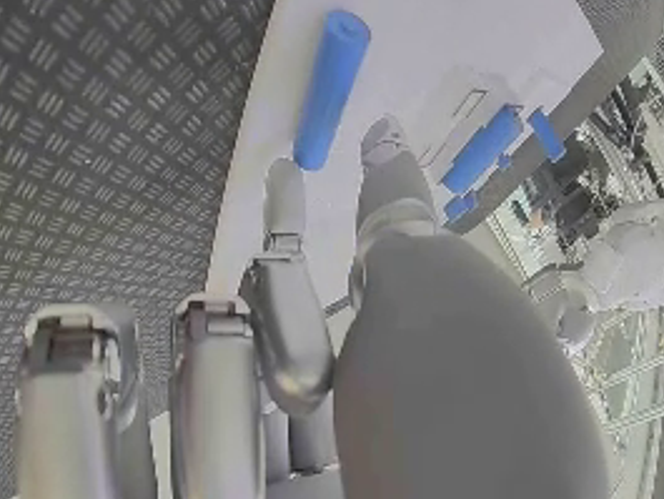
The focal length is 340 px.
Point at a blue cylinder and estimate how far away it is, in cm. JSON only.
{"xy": [504, 124], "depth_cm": 18.4}
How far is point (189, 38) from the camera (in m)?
0.08
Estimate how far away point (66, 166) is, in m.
0.08
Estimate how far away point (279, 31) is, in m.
0.09
